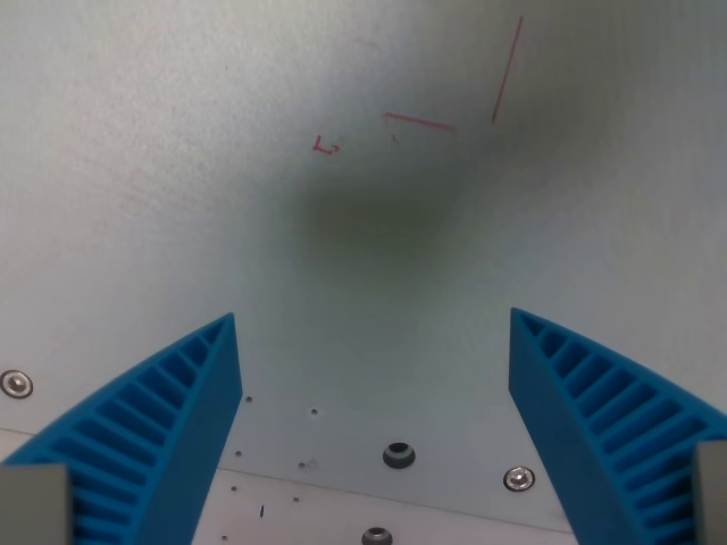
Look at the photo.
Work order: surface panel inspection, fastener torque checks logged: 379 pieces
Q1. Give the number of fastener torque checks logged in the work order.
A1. The work order logs 379 pieces.

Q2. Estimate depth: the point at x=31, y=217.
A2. Around 10.3 inches

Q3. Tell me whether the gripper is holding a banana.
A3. No, it isn't.

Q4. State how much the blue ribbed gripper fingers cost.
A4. I can't tell their price from a photo.

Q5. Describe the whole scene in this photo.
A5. A pale grey surface with a few thin red marks fills most of the view, with a soft shadow near the middle. Two blue ribbed gripper fingers reach in from the lower left and lower right. Along the bottom there are small dark holes, round metal fittings and a seam where another pale panel begins.

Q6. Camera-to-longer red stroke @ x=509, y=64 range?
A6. Around 9.4 inches

